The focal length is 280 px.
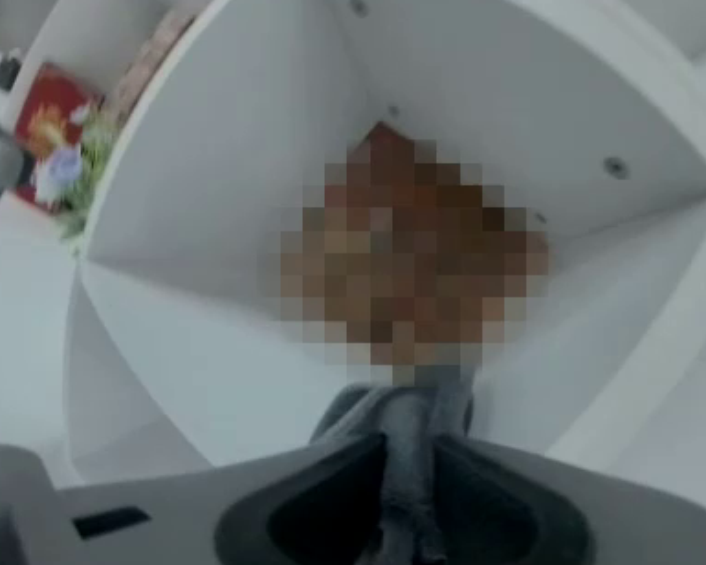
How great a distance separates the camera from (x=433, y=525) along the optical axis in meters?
0.085

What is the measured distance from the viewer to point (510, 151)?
0.165 meters

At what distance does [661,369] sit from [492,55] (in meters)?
0.157

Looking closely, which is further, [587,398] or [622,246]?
[622,246]

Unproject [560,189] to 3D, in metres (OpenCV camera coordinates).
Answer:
(0.141, -0.068, 0.153)

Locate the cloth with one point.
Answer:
[409, 443]

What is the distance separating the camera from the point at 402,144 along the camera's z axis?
311 millimetres

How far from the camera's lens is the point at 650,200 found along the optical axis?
86 mm

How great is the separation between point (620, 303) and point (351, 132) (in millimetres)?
297

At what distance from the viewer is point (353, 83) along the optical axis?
0.237 m

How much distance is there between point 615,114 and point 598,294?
8.8 centimetres

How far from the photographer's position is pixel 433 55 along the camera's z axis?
0.448 ft

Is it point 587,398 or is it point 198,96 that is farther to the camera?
point 198,96

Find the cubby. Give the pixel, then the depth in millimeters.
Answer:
[248, 140], 206 millimeters

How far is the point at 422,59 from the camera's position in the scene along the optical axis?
148mm

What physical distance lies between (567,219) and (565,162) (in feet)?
0.228

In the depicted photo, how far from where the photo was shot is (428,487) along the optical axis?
9.1 centimetres

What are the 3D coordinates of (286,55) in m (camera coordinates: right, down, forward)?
(-0.054, -0.160, 0.171)

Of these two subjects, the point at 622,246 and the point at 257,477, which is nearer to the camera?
the point at 257,477
